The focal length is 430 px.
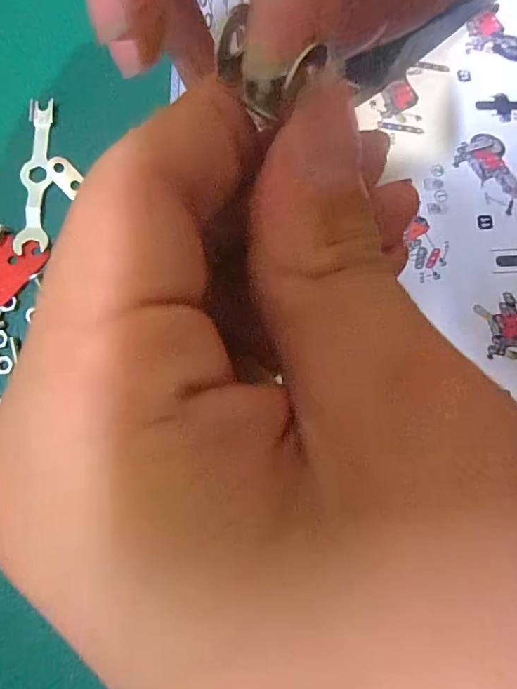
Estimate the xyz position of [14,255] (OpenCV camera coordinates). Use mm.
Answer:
(-100, -37, 159)

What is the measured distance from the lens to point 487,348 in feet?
0.600

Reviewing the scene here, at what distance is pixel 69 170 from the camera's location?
0.546 ft

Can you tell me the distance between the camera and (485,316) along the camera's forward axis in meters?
0.184

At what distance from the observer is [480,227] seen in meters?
0.189

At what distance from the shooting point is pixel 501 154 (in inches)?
7.63

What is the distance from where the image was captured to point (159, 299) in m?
0.052

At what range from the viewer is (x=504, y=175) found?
0.633ft

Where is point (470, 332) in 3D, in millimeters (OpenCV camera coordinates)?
(82, -6, 184)

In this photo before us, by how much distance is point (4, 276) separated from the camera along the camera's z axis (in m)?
0.157

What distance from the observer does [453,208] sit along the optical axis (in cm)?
18.8
